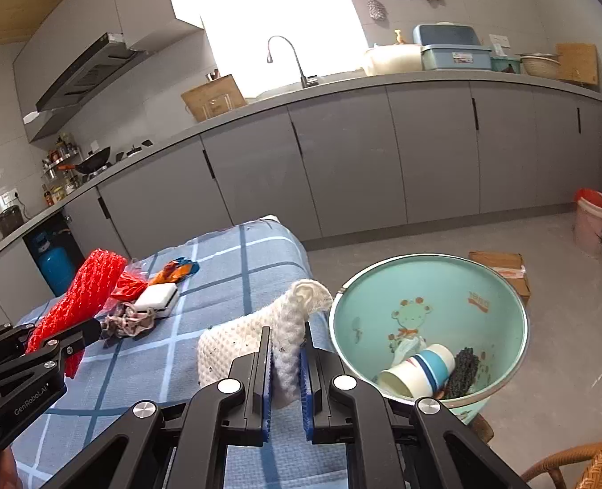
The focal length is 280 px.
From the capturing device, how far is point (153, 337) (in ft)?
1.046

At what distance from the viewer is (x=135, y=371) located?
0.267 metres

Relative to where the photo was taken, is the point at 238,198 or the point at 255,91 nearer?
the point at 238,198

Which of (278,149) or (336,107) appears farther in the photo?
(278,149)

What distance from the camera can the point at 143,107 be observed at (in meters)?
1.613

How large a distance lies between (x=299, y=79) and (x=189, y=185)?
92.2 centimetres

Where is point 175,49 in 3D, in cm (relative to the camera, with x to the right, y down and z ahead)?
(-81.9, -136.4, 139.3)

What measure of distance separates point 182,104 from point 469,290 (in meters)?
1.938

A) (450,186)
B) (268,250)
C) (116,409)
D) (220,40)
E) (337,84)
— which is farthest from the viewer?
(220,40)

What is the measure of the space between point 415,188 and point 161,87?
176.3 centimetres

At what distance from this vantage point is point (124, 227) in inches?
57.61

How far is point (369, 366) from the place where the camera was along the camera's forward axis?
37.3cm

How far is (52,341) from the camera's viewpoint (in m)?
0.108

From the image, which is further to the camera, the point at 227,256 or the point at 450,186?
the point at 450,186

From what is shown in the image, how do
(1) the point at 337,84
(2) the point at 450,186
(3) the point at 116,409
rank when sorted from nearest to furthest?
(3) the point at 116,409 < (1) the point at 337,84 < (2) the point at 450,186

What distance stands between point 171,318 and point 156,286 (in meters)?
0.070

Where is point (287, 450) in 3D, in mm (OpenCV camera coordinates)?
(-7, 149, 159)

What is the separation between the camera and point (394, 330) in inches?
15.32

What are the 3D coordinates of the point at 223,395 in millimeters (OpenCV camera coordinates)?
(-21, 42, 67)

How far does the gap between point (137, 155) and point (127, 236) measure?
554 mm

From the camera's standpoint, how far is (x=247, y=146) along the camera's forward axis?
117.0 cm

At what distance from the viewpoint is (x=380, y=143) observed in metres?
1.101

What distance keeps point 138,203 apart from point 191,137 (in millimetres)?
528
